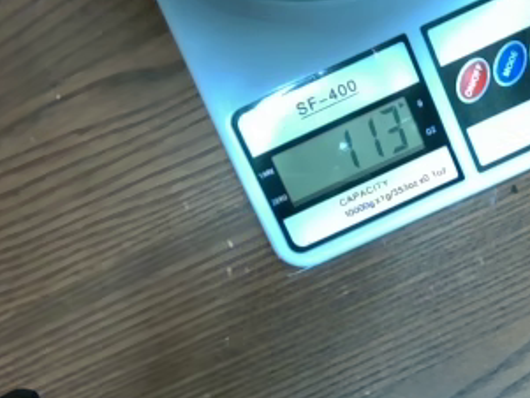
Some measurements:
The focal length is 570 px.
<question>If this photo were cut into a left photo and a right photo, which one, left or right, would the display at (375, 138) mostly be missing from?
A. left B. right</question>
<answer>A</answer>
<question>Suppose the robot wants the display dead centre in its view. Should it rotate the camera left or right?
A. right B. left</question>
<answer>A</answer>
